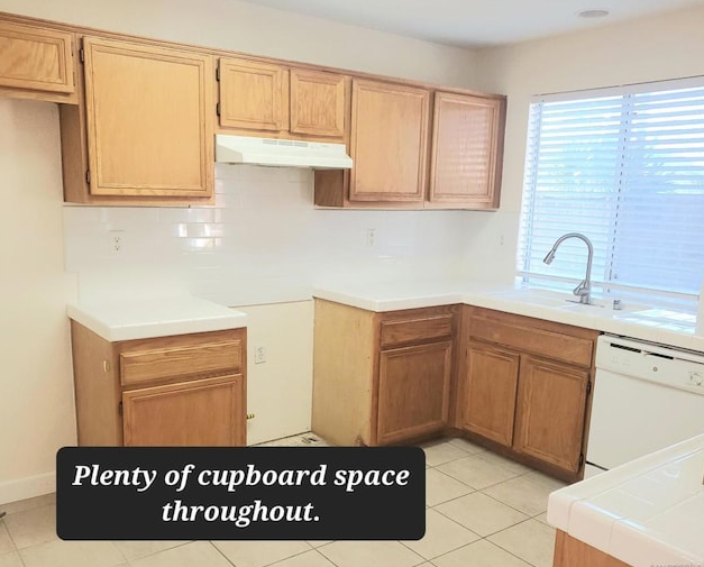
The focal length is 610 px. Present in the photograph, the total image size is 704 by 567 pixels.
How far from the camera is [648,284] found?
335 centimetres

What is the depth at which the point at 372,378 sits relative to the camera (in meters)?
3.29

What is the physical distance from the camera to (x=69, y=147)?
268 centimetres

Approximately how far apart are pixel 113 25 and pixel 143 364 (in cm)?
155

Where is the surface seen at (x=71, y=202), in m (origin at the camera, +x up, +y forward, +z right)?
(0.36, 2.76, -1.26)

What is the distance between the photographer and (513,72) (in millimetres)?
3914

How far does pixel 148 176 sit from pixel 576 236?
7.44 feet

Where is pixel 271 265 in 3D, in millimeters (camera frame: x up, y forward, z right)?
(101, 3455, -454)

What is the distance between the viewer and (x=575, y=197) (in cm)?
368

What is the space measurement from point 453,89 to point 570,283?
1.36 metres

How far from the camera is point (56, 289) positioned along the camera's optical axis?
284 centimetres

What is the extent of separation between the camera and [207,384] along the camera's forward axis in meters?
2.73

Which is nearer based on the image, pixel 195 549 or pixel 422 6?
pixel 195 549

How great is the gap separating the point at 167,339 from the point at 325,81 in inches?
59.4

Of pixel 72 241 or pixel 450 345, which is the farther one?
pixel 450 345

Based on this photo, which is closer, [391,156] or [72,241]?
[72,241]

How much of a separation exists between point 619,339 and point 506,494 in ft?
3.11

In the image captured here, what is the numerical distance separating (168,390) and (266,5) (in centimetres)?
201

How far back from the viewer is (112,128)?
2.57 m

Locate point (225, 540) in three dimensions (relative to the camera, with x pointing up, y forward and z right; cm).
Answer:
(-109, 262, -54)

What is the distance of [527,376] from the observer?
3.26 metres
